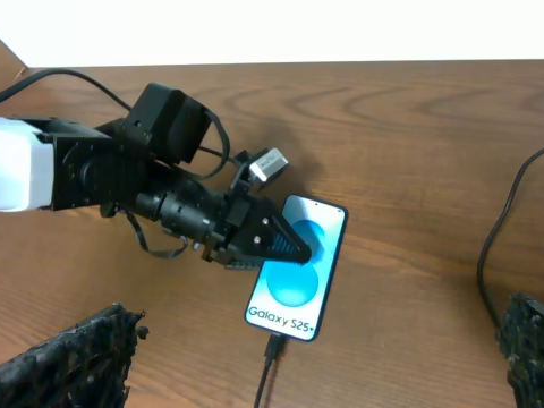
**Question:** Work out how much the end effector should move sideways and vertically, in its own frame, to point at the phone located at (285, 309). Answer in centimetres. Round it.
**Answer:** 3cm left, then 20cm down.

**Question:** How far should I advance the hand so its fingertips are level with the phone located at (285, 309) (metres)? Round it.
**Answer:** 0.24m.

